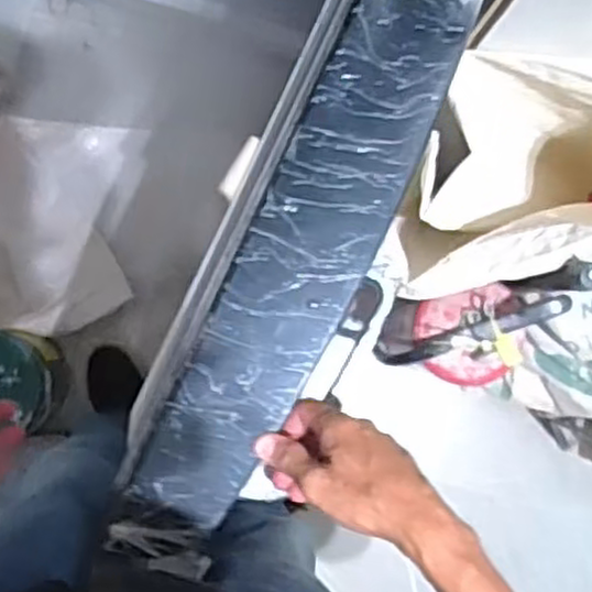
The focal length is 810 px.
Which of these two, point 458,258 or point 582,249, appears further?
point 582,249

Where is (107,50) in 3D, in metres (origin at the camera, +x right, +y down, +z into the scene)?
(-0.334, -0.434, 1.423)

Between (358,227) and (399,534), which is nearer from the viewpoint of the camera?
(399,534)

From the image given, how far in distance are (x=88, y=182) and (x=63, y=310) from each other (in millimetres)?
245

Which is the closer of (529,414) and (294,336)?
(294,336)

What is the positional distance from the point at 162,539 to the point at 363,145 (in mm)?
313

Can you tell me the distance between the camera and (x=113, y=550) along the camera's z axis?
1.815 feet

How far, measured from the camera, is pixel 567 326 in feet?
3.658

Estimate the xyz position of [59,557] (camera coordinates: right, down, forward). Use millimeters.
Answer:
(-171, 189, 574)

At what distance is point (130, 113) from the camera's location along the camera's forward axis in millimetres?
1463

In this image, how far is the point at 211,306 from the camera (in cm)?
57.7

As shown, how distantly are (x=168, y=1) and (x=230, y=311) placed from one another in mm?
918

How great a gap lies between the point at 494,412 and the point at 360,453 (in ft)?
3.030

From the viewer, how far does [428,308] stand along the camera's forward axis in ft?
3.257

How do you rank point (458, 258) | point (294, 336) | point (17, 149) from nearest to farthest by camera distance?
point (294, 336)
point (458, 258)
point (17, 149)

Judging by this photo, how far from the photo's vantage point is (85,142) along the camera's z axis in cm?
135.3

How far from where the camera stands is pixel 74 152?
1.353 metres

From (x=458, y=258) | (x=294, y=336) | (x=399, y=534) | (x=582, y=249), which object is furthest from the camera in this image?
(x=582, y=249)

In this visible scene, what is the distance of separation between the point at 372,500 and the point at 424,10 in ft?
1.116

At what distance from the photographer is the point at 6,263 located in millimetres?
1353

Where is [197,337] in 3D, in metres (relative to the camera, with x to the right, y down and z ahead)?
(-0.071, 0.029, 0.575)

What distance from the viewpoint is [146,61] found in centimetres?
143.6

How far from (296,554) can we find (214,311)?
1.110 feet
